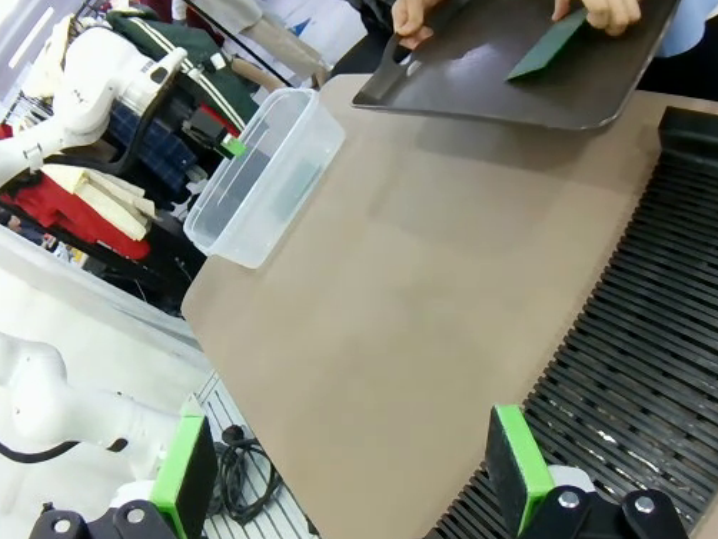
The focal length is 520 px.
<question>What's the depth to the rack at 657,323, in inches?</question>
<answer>14.2</answer>
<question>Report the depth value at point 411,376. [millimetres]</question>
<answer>540</answer>
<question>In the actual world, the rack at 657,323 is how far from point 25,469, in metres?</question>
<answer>2.010</answer>
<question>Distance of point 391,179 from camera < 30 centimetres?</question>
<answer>No.</answer>
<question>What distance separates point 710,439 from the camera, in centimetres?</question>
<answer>29.0</answer>
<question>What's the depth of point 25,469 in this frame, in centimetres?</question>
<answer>153.9</answer>
